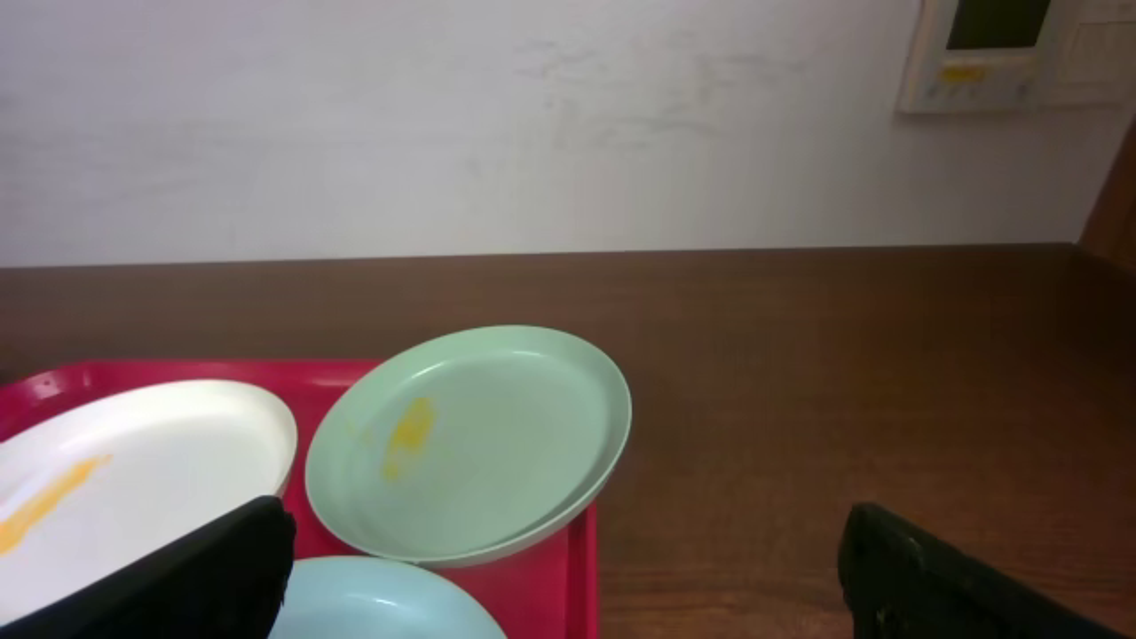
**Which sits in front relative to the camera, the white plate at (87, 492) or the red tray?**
The red tray.

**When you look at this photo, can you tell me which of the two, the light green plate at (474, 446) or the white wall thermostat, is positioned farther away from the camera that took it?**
The white wall thermostat.

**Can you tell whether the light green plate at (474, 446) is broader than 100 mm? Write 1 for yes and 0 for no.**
1

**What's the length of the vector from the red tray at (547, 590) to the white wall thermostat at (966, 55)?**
597 mm.

